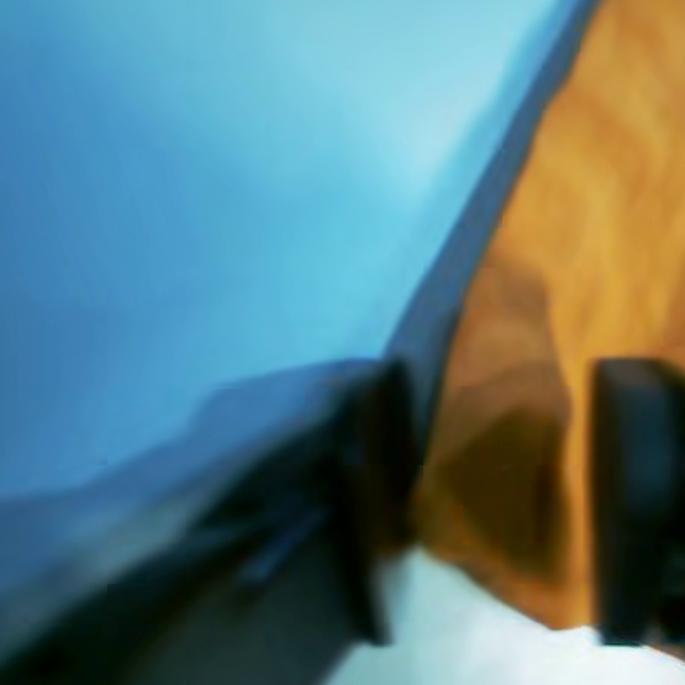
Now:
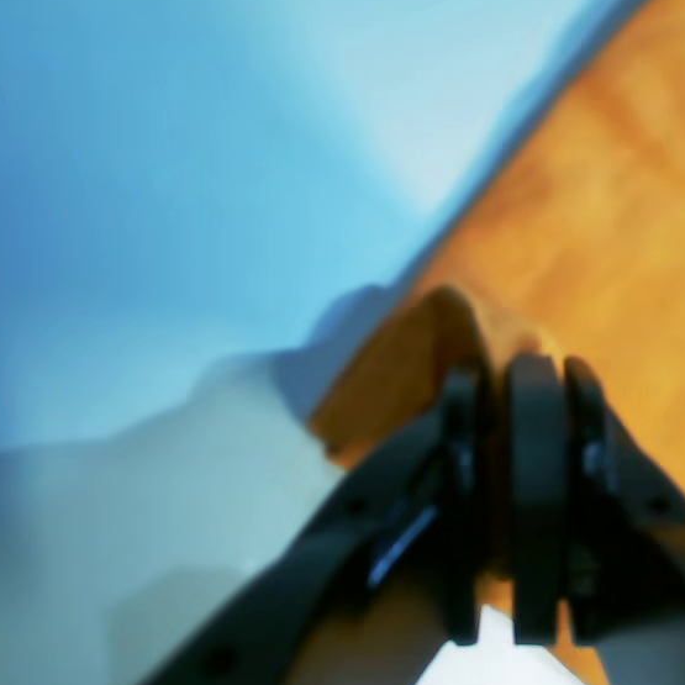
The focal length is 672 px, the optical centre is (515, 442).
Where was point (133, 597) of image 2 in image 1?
[397, 296]
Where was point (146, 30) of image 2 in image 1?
out of view
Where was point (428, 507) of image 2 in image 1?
on the gripper
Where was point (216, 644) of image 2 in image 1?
on the gripper
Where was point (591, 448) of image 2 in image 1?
on the gripper
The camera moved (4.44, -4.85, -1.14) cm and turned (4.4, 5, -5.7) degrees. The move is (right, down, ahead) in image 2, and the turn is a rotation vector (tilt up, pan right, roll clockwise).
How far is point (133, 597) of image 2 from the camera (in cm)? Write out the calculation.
Match in image 1: (397, 296)
Lens distortion: small
Corrected for the turn = (397, 296) rotated by (-4.4, -5, 5.7) degrees = (350, 333)
Parallax in y = 333 − 597 = -264 px
Pixels from centre = 333 − 442 = -109 px
Depth = (focal length × move down − pixels from centre × move ahead) / parallax = (672 × (-4.85) − (-109) × (-1.14)) / (-264) = (-3259.2 − 124.26) / (-264) = -3383.46 / (-264) = 12.8 cm
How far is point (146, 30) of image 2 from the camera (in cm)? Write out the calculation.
Match in image 1: out of view, so can't triangulate
Depth by eye ≈ 11.9 cm
